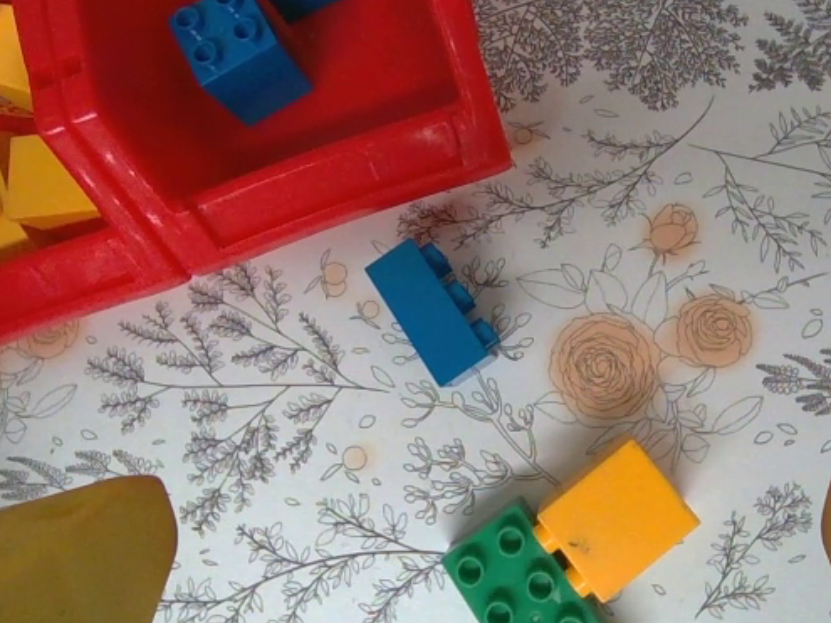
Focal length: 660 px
Do your fingertips sit right of the yellow brick at column 618, row 518?
no
which way from the blue lego at column 428, row 303 are the jaws in the image, right or left?
right
Measured from the yellow brick at column 618, row 518, is the blue lego at column 428, row 303 up or down in the camera frame?
up
in the picture, is the green lego at column 529, row 610 down or up relative to the blue lego at column 428, row 303?
down
Is the gripper currently left of the green lego at column 529, row 610?
yes
